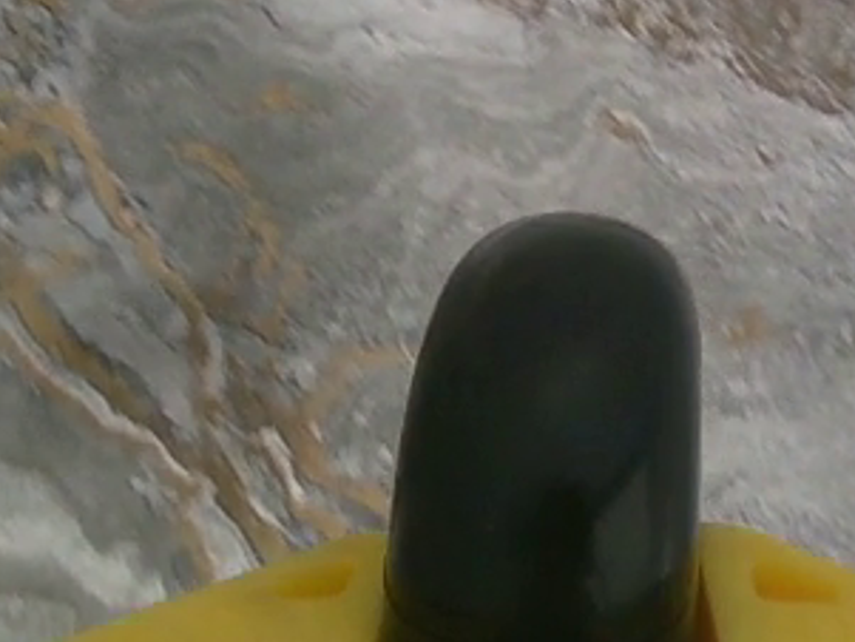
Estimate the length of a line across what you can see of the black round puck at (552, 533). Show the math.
Physical size ≈ 1.9 cm
Endpoints: (390, 527), (693, 540)
Size in the image = √((693 - 390)² + (540 - 527)²) = 303 px
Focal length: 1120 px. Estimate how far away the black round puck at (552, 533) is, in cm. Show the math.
Distance from the camera = focal length · physical size / size in the image = 1120 · 1.9 / 303 = 7.0 cm
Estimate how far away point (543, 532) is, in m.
0.065
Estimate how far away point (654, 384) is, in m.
0.072
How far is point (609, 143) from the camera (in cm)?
17.2
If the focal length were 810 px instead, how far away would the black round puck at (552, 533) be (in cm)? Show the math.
Distance from the camera = focal length · physical size / size in the image = 810 · 1.9 / 303 = 5.1 cm
